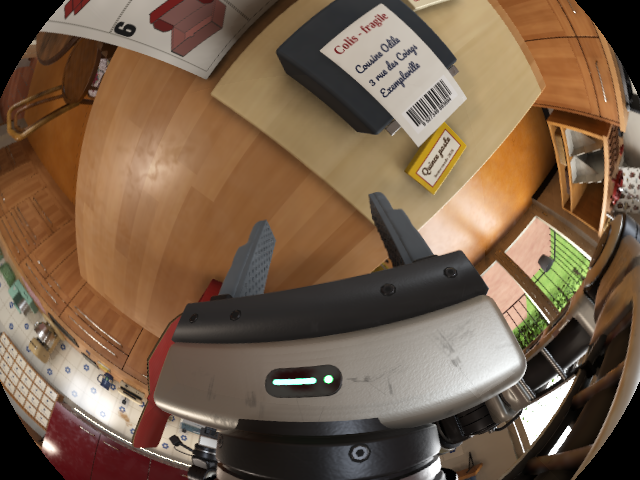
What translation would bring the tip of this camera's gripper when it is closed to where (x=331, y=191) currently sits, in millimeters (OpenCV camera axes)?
(15, -46, 112)

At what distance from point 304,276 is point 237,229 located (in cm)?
12.8

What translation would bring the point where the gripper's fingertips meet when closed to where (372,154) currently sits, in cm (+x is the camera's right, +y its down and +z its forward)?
(6.2, -8.5, 7.8)

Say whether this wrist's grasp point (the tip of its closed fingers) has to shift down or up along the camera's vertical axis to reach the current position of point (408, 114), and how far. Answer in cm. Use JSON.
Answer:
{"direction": "up", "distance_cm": 8.7}

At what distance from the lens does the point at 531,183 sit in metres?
1.123

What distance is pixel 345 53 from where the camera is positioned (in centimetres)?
11.5

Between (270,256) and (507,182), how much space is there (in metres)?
1.841

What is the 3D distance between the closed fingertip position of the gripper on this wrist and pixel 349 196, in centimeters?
11.7

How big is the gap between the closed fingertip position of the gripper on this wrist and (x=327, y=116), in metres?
0.133

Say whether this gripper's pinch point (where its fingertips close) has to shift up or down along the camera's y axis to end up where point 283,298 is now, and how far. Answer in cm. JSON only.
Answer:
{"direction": "down", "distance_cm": 3.5}

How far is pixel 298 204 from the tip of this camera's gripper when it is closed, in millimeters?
127

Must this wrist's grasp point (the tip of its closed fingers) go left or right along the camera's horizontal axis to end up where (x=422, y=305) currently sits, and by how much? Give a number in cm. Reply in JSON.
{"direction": "right", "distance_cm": 2.8}

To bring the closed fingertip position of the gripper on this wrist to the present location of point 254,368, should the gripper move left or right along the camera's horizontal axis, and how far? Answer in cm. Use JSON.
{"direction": "left", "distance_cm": 1.7}

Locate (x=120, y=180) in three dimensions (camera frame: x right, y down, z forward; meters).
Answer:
(-0.329, -0.098, 0.226)

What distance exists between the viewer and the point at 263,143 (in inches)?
9.00

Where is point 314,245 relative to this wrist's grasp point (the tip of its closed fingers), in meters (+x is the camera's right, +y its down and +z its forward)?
(-0.008, 0.024, 0.153)

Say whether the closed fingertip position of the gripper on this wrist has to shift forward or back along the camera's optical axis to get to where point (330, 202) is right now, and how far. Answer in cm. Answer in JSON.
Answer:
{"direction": "forward", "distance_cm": 12.0}

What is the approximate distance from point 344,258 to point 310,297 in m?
0.258

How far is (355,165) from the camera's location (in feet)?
0.775

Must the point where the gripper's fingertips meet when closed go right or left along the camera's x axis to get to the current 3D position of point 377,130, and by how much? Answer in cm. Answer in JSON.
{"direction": "right", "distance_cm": 4.7}
